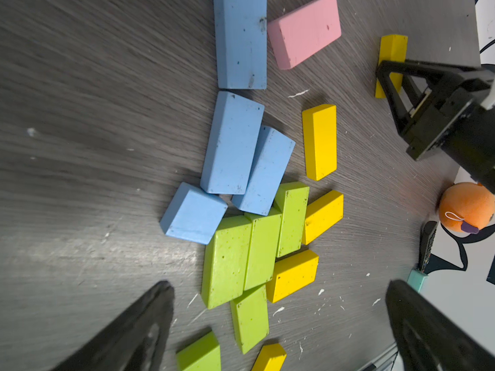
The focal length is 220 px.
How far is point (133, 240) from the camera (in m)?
0.134
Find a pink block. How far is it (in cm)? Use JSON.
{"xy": [307, 29], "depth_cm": 16.0}
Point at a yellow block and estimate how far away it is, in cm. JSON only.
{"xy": [318, 118], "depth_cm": 19.3}
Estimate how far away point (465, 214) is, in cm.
50.7
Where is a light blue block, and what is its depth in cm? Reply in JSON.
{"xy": [195, 211], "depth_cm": 14.0}
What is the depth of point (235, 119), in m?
0.143
